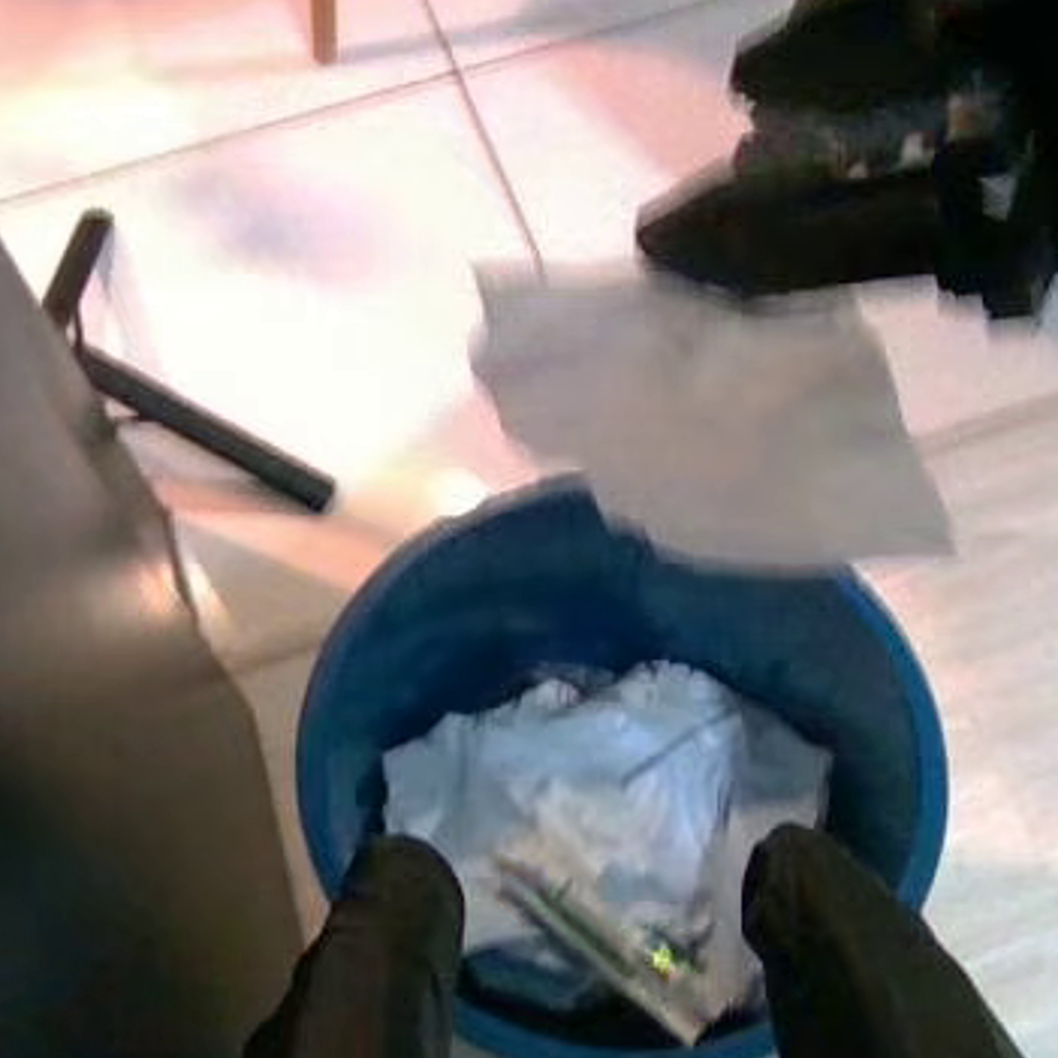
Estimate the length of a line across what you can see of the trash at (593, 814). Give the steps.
Actual size ≈ 20.1 cm
Edge pixels: (524, 1002), (648, 665)
Apparent size = sqrt((648 - 524)^2 + (1002 - 665)^2) = 359 px
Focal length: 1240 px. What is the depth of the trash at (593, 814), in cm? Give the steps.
Distance = focal length * actual size / apparent size = 1240 * 20.1 / 359 = 69.4 cm
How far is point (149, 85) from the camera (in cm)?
107.0
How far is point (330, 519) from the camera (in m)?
0.894
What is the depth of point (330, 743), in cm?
56.5
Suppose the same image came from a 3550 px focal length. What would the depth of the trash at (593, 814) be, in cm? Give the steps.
Distance = focal length * actual size / apparent size = 3550 * 20.1 / 359 = 198.8 cm
